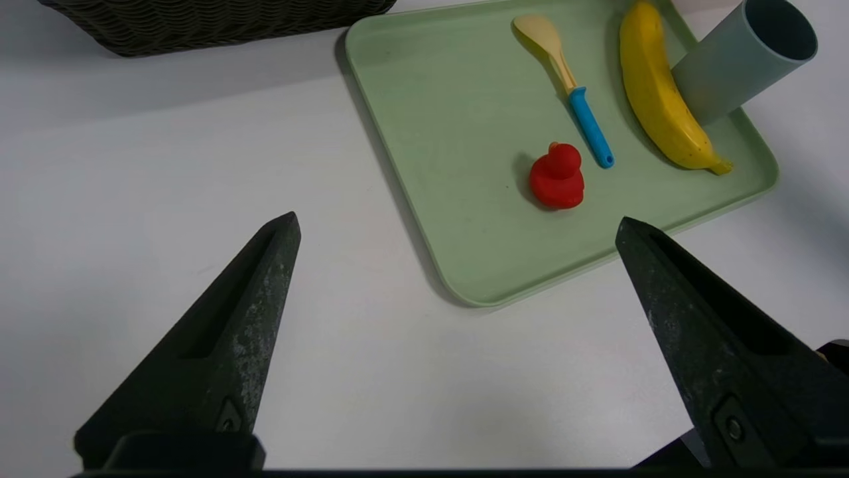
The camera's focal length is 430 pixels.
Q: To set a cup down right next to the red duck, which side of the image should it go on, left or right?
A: Right
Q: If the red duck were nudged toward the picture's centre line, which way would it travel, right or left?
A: Left
